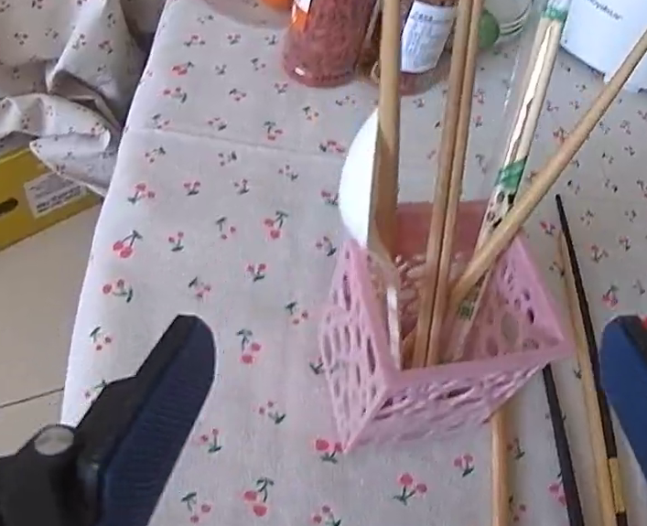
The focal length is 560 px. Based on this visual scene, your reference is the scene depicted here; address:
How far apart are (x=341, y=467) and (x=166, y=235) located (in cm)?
15.4

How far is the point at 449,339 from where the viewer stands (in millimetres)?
235

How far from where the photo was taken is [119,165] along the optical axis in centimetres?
33.0

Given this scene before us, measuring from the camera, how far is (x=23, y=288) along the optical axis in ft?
1.964

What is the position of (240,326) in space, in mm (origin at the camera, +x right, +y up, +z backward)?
(-43, -33, -287)

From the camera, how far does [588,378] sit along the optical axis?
0.962 feet

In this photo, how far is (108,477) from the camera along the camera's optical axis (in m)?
0.075

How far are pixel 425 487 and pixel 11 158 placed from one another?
514 mm

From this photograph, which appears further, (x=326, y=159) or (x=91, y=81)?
(x=91, y=81)

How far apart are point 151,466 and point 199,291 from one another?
0.682ft

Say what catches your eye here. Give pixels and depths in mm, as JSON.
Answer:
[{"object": "printed paper sleeve", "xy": [526, 141], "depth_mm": 208}, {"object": "white spoon", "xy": [361, 177], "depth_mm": 179}, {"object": "cherry-print tablecloth", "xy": [265, 516], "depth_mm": 234}]

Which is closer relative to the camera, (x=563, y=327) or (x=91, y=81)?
(x=563, y=327)

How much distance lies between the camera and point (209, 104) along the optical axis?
365 millimetres

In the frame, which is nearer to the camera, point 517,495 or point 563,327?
point 563,327

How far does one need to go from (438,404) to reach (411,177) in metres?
0.185

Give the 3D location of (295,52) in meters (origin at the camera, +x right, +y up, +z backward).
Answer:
(-0.023, 0.148, -0.381)

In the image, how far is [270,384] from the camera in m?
0.272

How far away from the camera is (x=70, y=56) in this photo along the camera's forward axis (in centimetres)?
49.0
